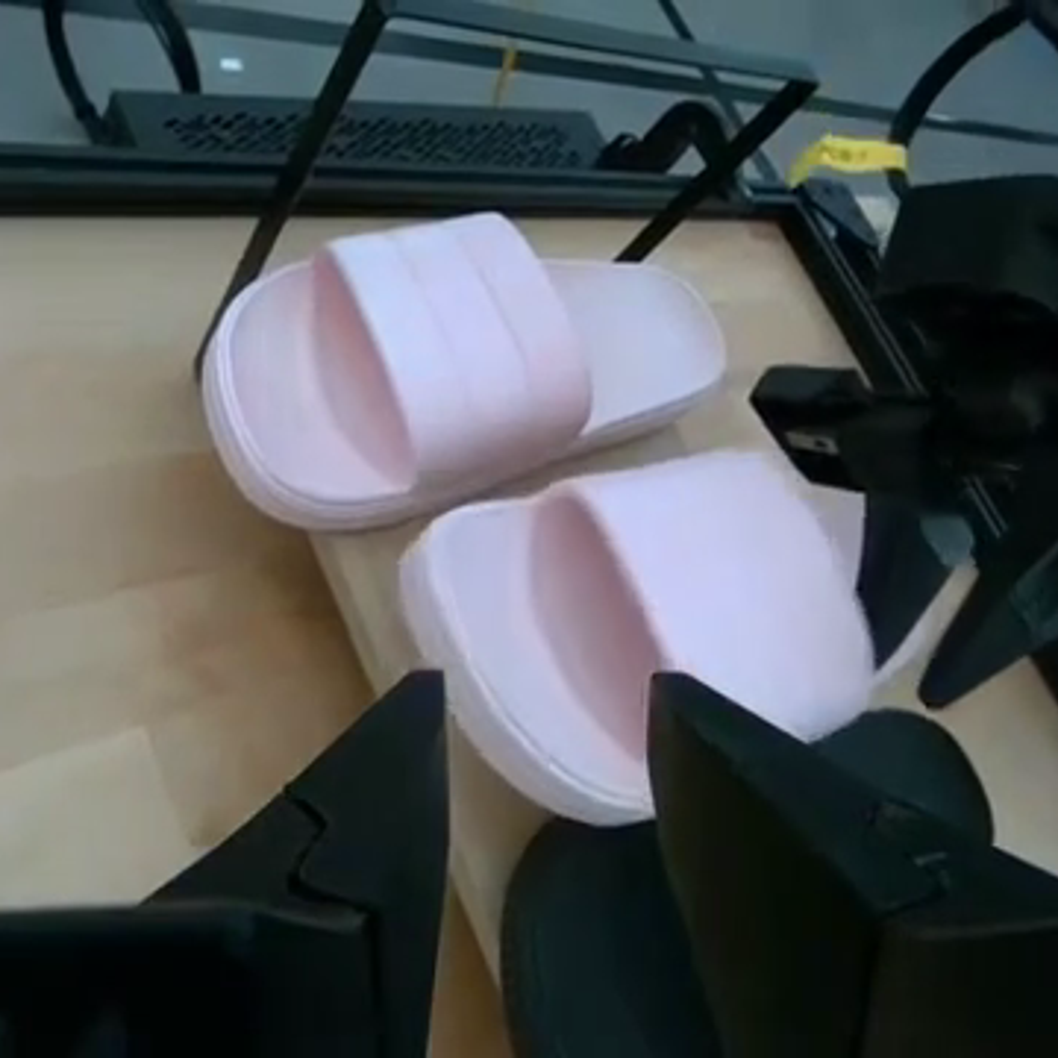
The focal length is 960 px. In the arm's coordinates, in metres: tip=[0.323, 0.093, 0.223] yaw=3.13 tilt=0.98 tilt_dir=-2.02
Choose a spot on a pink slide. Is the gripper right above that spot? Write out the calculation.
Pink slide: at (433, 362)
Going straight down, the gripper lands at: (84, 920)
Offset right in the picture ≈ 0.056 m
Offset up in the picture ≈ 0.162 m
Picture right, in the arm's axes = (cos(yaw), sin(yaw)) = (cos(3.13), sin(3.13)) = (-1.000, 0.012)
Picture up, in the arm's axes = (-sin(yaw), cos(yaw)) = (-0.012, -1.000)
Move = offset right × picture right + offset up × picture up = 0.056 × (-1.000, 0.012) + 0.162 × (-0.012, -1.000) = (-0.058, -0.161) m
Goal = tip + move = (0.323, 0.093) + (-0.058, -0.161) = (0.265, -0.068) m
Length of the move = √((-0.058)² + (-0.161)²) = 0.171 m
Lined up (within 0.02 m)? 0.171 ≥ 0.02, so no
